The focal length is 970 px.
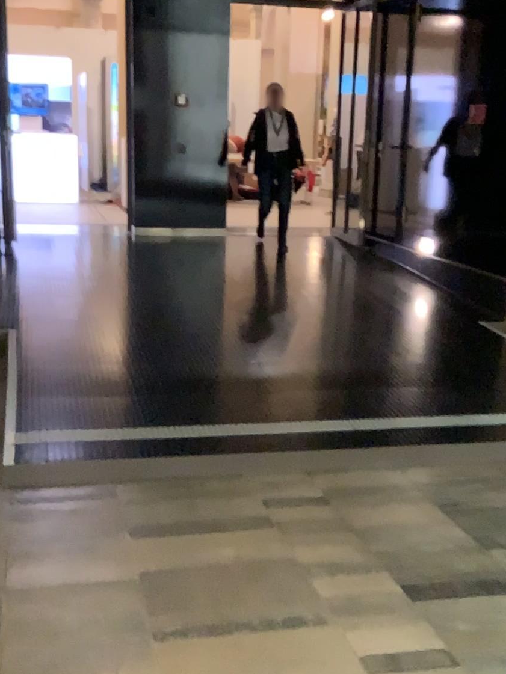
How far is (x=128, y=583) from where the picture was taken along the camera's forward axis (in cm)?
337

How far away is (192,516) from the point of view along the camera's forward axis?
4.00 m

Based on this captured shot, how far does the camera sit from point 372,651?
2942mm

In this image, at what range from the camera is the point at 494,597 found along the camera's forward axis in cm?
332

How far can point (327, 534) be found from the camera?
151 inches

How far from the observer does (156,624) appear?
3083 millimetres

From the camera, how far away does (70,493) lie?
4209mm

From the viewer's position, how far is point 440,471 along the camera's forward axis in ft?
15.2
